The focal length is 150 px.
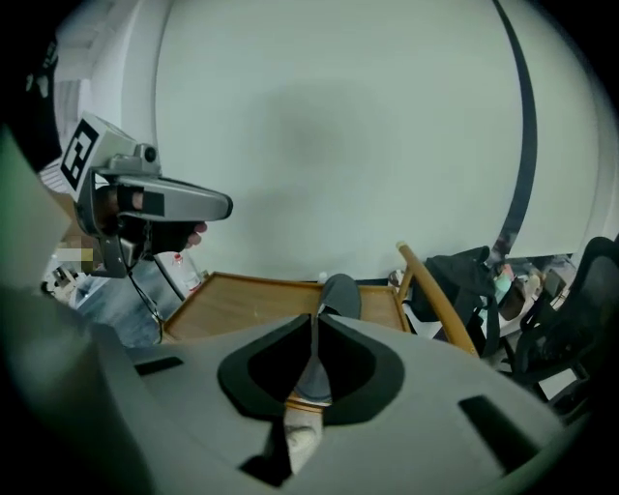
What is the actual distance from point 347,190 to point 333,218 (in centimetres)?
11.7

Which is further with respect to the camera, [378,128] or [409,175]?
[409,175]

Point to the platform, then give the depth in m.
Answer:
[243,301], 0.414 m

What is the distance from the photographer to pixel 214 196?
0.110m

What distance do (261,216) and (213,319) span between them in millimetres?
411

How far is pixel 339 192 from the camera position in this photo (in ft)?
1.624

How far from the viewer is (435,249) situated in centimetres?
53.8

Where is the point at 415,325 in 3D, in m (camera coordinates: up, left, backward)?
(-0.351, -0.447, -0.506)

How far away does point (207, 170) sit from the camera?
50.7cm

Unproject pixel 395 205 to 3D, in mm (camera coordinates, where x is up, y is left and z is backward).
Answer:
(143, -305, -484)

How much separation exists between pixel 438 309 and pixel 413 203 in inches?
16.40

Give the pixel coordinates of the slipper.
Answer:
[340, 293]

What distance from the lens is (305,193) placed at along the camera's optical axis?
513 mm

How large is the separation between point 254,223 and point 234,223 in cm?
10.4

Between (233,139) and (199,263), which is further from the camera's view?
(199,263)

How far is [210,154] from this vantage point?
47.4 centimetres

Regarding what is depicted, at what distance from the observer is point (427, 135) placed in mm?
343

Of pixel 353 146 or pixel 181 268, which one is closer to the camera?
pixel 353 146

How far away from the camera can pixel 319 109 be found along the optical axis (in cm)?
36.7
